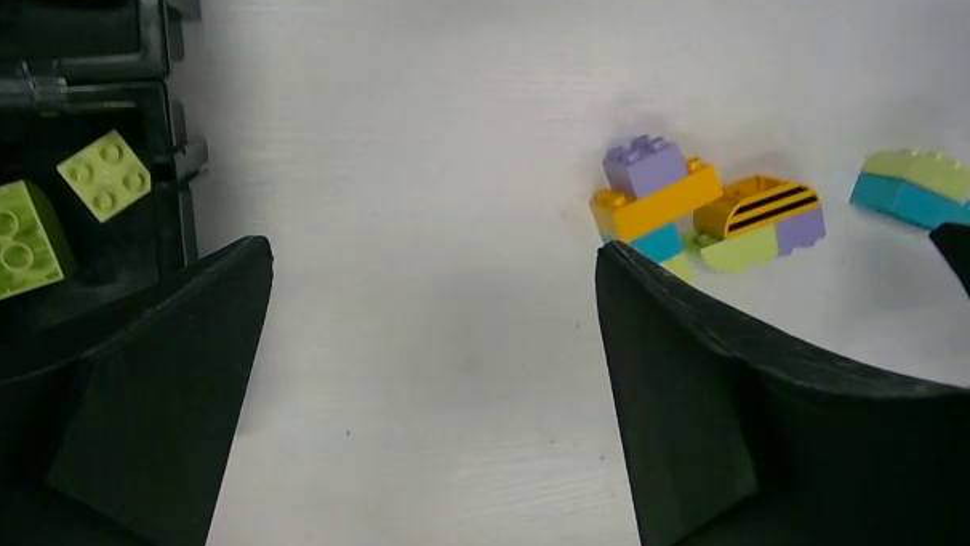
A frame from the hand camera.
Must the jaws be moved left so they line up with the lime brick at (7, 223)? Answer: yes
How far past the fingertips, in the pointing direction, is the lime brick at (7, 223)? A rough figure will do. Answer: 8 cm.
